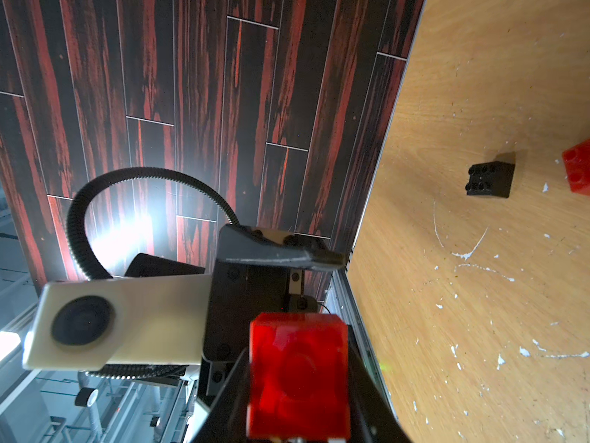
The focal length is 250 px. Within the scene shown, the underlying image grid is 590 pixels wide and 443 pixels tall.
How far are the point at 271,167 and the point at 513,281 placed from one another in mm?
533

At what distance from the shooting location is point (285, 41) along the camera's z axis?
544 mm

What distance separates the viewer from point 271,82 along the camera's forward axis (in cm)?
57.7

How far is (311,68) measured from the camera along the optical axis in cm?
56.2

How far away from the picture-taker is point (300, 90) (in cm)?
58.1

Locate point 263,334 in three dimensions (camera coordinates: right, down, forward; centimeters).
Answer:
(-1.0, 3.3, 7.9)

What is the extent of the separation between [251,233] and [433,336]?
12.07 inches

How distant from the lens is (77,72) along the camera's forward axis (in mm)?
583

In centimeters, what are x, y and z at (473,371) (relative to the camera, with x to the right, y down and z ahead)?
(18.2, 14.4, 25.9)

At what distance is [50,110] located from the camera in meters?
0.621

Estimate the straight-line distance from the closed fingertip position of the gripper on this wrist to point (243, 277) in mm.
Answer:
53

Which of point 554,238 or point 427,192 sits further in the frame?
point 427,192

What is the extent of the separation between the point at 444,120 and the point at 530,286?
0.234m

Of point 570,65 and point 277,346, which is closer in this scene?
point 277,346

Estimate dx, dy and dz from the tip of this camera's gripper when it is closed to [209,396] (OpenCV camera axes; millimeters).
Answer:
(-44, 37, 35)

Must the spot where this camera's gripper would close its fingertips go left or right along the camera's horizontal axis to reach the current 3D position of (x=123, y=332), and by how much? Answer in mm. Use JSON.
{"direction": "left", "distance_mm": 78}

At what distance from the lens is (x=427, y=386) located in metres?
0.321

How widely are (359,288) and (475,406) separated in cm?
32.8

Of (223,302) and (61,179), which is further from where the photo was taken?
(61,179)

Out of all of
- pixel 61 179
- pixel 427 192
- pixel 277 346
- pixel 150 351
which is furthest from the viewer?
pixel 61 179

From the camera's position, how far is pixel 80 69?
58.0 centimetres

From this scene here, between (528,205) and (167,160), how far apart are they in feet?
2.358

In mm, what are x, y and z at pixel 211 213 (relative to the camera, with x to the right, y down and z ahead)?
(-244, -23, 721)

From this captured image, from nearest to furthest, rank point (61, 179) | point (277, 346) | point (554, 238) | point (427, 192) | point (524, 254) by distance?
1. point (277, 346)
2. point (554, 238)
3. point (524, 254)
4. point (427, 192)
5. point (61, 179)

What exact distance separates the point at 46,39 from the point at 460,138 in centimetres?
87.2

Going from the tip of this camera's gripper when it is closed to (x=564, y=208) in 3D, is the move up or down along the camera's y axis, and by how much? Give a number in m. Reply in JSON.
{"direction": "up", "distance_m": 0.059}

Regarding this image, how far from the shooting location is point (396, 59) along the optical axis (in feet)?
1.804
